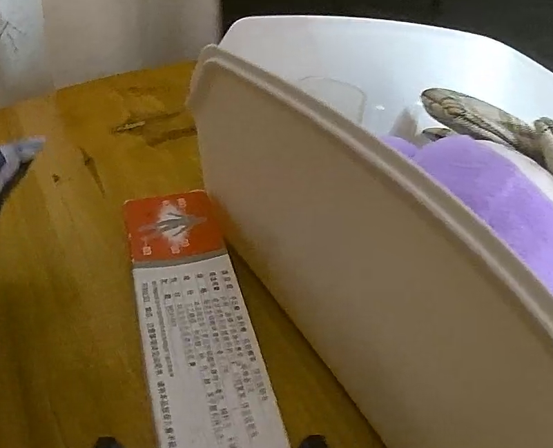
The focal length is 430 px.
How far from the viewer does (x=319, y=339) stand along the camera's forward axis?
14.8 centimetres

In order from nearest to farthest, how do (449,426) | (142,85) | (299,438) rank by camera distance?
(449,426), (299,438), (142,85)

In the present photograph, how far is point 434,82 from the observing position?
0.27 metres

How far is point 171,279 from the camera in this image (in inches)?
5.85

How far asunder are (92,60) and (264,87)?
1.186ft

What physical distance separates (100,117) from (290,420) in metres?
0.24

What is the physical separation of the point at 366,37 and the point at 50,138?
0.21 m

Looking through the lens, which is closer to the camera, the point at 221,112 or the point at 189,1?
the point at 221,112

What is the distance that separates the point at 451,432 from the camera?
0.321ft

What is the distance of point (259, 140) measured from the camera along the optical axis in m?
0.14

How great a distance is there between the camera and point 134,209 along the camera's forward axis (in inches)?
7.00

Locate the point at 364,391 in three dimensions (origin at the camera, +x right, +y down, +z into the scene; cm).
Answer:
(3.1, 5.5, 13.2)

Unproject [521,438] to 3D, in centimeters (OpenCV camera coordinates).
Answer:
(5.8, 4.4, 7.6)

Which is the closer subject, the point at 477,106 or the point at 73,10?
the point at 477,106

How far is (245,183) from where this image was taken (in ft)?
0.51

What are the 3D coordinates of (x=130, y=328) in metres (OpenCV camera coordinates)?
(-0.054, 0.038, 0.148)

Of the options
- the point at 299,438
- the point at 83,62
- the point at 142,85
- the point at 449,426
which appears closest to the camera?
the point at 449,426

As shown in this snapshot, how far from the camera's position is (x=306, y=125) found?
11.3 centimetres

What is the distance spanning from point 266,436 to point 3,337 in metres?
0.11

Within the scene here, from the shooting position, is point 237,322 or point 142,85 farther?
point 142,85

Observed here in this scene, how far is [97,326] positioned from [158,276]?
0.102 ft

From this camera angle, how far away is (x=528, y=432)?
7.4 cm

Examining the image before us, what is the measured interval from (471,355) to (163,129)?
0.23m
